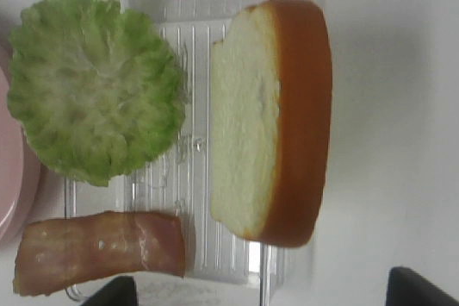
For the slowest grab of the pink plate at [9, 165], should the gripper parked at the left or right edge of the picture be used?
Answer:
right
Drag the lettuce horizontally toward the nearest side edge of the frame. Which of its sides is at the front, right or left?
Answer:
left
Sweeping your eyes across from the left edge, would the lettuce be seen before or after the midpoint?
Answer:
before
